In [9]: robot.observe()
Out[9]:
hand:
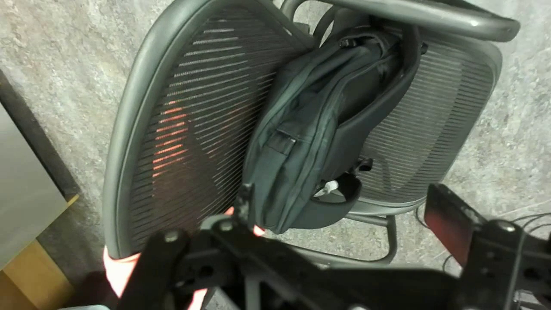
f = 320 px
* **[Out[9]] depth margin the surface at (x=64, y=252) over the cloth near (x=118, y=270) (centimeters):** 171.6
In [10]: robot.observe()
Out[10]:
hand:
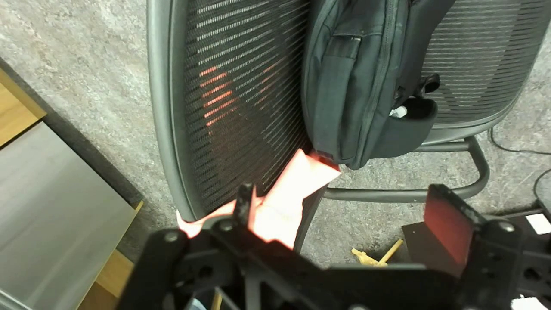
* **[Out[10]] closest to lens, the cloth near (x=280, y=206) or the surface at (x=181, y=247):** surface at (x=181, y=247)
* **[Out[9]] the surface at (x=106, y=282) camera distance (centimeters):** 204.8
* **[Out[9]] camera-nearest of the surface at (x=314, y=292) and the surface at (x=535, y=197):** surface at (x=314, y=292)
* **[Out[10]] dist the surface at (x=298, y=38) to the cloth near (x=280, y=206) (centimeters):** 21.1
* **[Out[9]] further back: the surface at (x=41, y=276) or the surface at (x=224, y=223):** surface at (x=41, y=276)
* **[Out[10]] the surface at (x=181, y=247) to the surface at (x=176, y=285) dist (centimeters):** 1.3
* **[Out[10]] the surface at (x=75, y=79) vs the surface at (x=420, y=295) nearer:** surface at (x=420, y=295)
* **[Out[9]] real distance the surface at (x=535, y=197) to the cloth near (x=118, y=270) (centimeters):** 161.3
